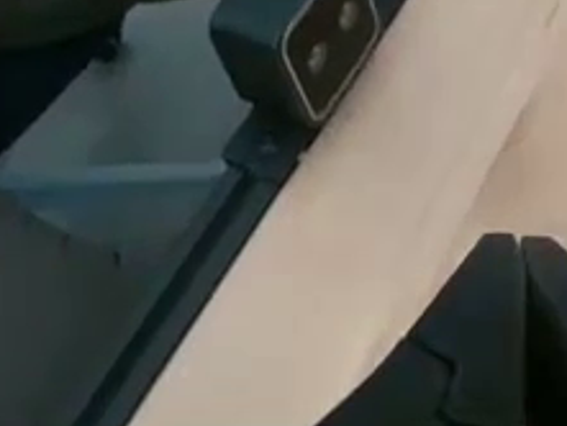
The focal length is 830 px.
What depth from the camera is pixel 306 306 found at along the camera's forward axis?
256 millimetres

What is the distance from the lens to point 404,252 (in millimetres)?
256

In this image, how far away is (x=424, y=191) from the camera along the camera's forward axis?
263 millimetres

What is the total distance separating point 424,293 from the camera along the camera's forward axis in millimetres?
249

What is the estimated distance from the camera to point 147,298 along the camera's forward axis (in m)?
0.269

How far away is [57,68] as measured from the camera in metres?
0.687

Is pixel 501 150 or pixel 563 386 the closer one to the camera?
pixel 563 386

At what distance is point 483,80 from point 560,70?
2.7 cm

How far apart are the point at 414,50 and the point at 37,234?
0.318m

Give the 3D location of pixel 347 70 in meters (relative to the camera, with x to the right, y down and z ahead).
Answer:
(0.021, -0.046, 0.269)

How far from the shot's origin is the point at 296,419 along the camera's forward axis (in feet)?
0.800

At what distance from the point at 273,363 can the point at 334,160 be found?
6.7 centimetres

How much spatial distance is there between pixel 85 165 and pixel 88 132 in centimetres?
5.9

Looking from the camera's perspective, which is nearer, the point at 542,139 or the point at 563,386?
the point at 563,386

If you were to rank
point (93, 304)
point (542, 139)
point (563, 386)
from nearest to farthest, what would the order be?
1. point (563, 386)
2. point (542, 139)
3. point (93, 304)

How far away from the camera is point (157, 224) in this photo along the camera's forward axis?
1135 mm

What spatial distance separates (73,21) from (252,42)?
0.440 meters

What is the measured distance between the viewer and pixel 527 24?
0.918 feet

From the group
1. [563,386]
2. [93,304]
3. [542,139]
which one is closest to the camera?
[563,386]

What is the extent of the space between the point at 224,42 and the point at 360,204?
2.59 inches

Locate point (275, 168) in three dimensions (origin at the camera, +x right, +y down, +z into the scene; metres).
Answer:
(-0.001, -0.015, 0.276)

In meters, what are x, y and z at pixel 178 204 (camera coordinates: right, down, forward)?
(-0.130, -0.014, 1.138)
